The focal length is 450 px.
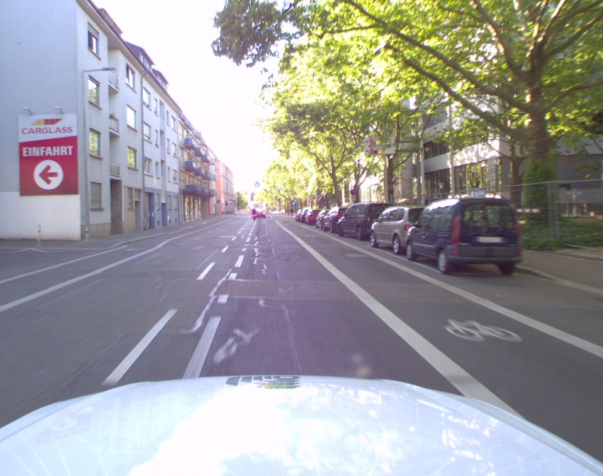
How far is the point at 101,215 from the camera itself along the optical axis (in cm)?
2441

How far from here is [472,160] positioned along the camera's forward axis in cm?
4644

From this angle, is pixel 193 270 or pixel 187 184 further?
pixel 187 184

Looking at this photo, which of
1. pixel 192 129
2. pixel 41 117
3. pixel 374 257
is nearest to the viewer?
pixel 374 257

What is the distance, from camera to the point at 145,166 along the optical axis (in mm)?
35153

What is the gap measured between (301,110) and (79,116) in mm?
12784

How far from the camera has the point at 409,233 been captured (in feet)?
44.0

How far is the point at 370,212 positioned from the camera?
70.0 ft

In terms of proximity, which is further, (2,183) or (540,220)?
(2,183)

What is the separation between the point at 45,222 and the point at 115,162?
25.3 feet

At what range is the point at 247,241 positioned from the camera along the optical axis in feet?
66.6

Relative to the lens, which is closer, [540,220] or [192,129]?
[540,220]

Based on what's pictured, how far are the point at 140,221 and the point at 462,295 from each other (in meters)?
29.7

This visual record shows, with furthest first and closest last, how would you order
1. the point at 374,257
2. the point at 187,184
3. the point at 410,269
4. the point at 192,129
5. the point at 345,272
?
the point at 192,129 → the point at 187,184 → the point at 374,257 → the point at 410,269 → the point at 345,272

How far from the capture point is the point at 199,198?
64696 mm

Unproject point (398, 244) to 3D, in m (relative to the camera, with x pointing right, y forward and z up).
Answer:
(3.10, 15.22, -0.18)

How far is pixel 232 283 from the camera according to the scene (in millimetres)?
8945

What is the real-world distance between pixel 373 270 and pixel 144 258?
23.0 feet

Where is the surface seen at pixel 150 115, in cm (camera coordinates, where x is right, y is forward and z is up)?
(-1271, 3594, 1013)

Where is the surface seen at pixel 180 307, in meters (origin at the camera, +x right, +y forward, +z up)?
(-1.89, 6.85, -1.05)

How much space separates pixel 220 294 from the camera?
7.72 metres

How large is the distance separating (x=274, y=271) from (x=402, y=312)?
455cm

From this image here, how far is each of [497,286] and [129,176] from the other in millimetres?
26436
